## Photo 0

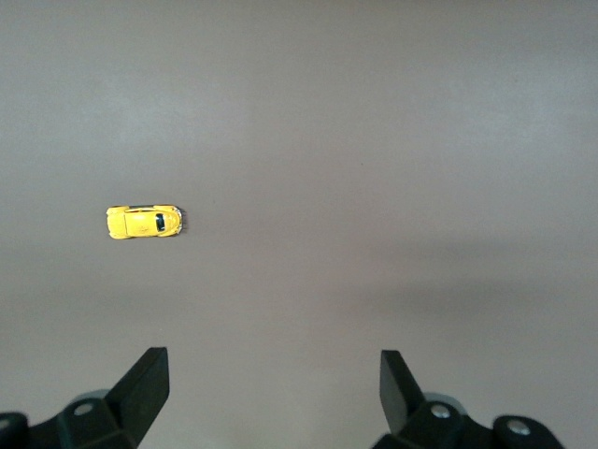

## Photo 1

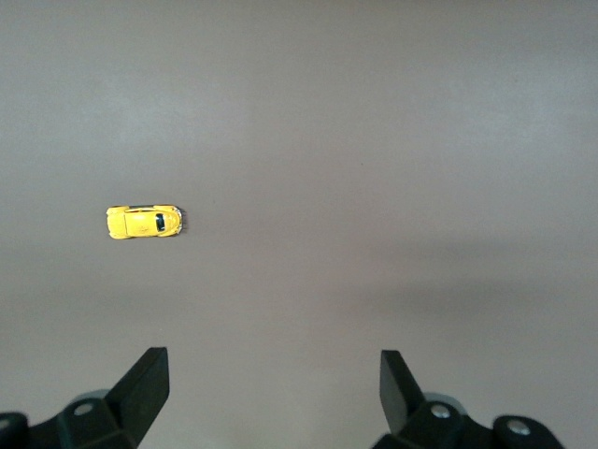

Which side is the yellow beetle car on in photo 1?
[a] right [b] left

b

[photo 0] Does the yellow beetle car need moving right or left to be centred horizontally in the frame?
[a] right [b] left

a

